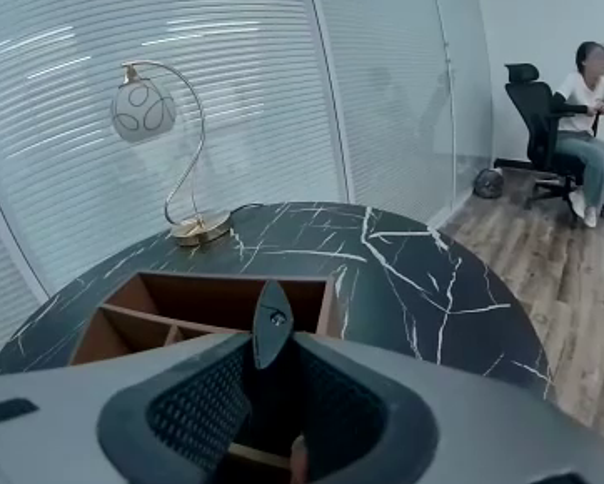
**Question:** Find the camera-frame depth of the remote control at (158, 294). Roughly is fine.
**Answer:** This photo doesn't show any remote control.

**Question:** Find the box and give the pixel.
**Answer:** (144, 317)

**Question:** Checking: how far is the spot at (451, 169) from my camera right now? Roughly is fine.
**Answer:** Its depth is about 1580 mm.

